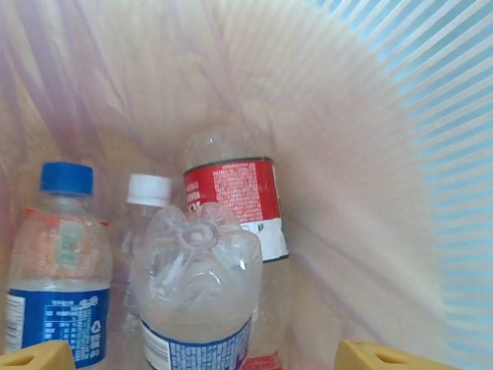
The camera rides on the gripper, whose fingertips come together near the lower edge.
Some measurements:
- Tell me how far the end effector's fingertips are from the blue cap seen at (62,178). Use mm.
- 167 millimeters
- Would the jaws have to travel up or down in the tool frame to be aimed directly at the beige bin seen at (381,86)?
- up
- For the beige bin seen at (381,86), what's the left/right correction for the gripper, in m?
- 0.080 meters to the right
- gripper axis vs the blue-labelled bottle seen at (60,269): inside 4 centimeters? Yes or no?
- no
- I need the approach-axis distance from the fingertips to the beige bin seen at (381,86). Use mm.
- 113 millimeters
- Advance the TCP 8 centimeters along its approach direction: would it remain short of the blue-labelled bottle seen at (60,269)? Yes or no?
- yes
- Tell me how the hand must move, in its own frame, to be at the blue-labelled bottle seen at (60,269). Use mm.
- 77 millimeters to the left, 45 millimeters down and 106 millimeters forward
